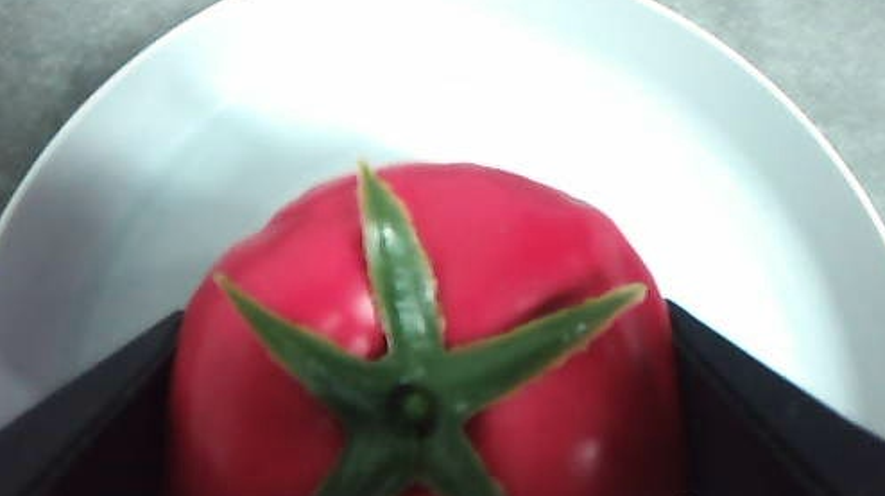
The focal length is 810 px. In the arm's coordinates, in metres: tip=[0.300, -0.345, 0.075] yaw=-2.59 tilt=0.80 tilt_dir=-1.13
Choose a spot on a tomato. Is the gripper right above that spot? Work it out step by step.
Tomato: at (425, 421)
Where the gripper would land: (433, 328)
Gap right in the image ~ -0.002 m
Gap up in the image ~ -0.015 m
Image right, in the arm's axes = (cos(yaw), sin(yaw)) = (cos(-2.59), sin(-2.59)) = (-0.852, -0.524)
Image up, in the arm's axes = (-sin(yaw), cos(yaw)) = (0.524, -0.852)
Move = gap right * image right + gap up * image up = -0.002 * (-0.852, -0.524) + (-0.015) * (0.524, -0.852) = (-0.006, 0.014) m
Goal = tip + move = (0.300, -0.345) + (-0.006, 0.014) = (0.294, -0.331) m
Distance to move = sqrt((-0.006)**2 + 0.014**2) = 0.015 m
Lined up (within 0.02 m)? 0.015 < 0.02, so yes
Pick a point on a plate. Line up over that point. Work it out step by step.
Plate: at (558, 63)
Where the gripper would land: (433, 328)
Gap right in the image ~ 0.035 m
Gap up in the image ~ 0.070 m
Image right, in the arm's axes = (cos(yaw), sin(yaw)) = (cos(-2.59), sin(-2.59)) = (-0.852, -0.524)
Image up, in the arm's axes = (-sin(yaw), cos(yaw)) = (0.524, -0.852)
Move = gap right * image right + gap up * image up = 0.035 * (-0.852, -0.524) + 0.070 * (0.524, -0.852) = (0.007, -0.078) m
Goal = tip + move = (0.300, -0.345) + (0.007, -0.078) = (0.307, -0.423) m
Distance to move = sqrt(0.007**2 + (-0.078)**2) = 0.078 m
Lined up already (within 0.02 m)? 0.078 >= 0.02, so no
